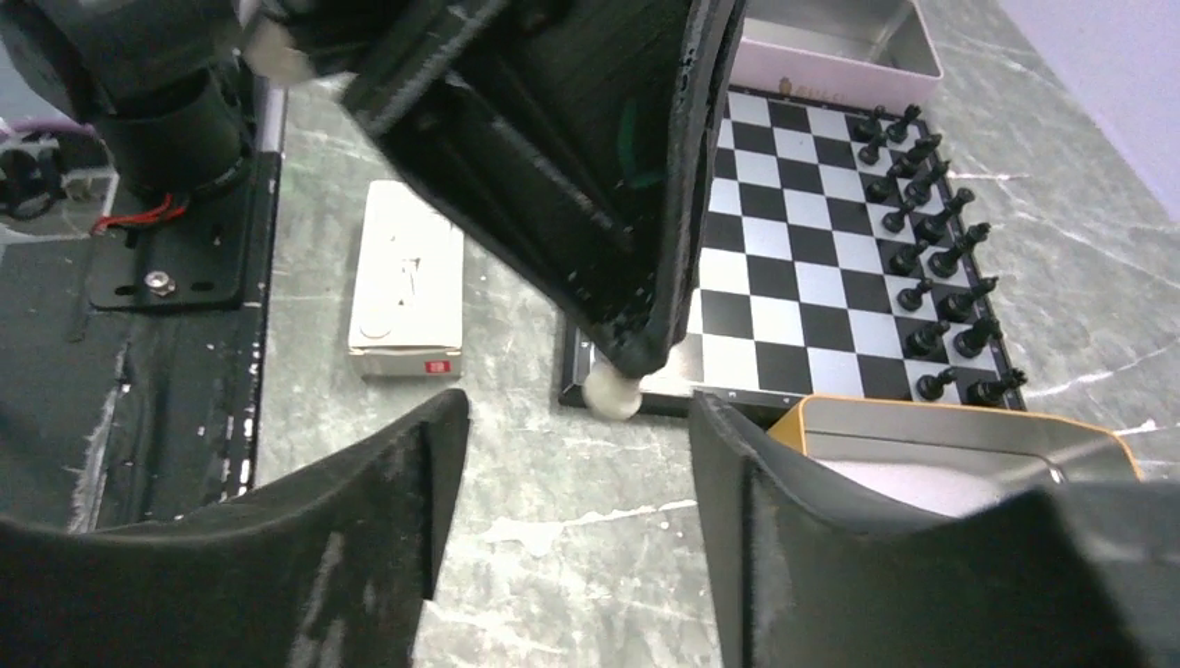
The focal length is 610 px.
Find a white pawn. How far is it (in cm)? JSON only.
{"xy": [612, 395], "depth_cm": 14.8}
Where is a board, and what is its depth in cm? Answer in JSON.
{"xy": [800, 326], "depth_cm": 36.4}
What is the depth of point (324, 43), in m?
0.10
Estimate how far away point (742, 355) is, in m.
0.35
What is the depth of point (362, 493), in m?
0.09
